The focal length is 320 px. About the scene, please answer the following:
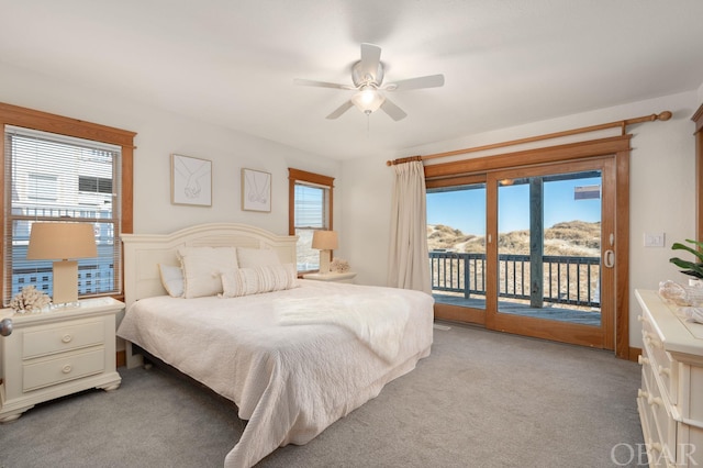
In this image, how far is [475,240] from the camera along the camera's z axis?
422cm

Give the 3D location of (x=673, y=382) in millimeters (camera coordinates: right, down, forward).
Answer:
(1175, 542, 1151)

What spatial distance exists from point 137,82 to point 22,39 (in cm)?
68

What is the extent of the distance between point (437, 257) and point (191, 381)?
3.48 metres

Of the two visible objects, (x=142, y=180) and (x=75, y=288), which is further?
(x=142, y=180)

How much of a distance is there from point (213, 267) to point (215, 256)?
0.14m

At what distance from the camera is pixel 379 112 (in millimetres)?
3307

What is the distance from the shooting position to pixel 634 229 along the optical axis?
3.07 meters

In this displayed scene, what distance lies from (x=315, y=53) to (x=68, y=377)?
2.83 metres

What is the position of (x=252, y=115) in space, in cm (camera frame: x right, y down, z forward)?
(-106, -125, 336)

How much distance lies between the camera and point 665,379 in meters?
1.30

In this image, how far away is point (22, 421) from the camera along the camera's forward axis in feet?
6.48

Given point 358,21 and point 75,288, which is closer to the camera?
point 358,21

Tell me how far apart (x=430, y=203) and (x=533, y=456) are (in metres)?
3.34

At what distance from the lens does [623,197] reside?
122 inches

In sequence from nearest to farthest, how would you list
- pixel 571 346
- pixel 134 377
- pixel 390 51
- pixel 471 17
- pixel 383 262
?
pixel 471 17 → pixel 390 51 → pixel 134 377 → pixel 571 346 → pixel 383 262

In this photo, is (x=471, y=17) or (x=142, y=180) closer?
(x=471, y=17)

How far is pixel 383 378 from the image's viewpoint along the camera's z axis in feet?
7.88

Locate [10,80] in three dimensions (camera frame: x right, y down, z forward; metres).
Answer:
(-2.57, -1.15, 2.38)

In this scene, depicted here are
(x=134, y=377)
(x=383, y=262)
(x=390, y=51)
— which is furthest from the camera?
(x=383, y=262)

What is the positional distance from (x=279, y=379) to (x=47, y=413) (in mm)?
1787

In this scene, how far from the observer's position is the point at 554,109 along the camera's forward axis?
10.5 ft

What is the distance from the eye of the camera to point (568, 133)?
3.34m
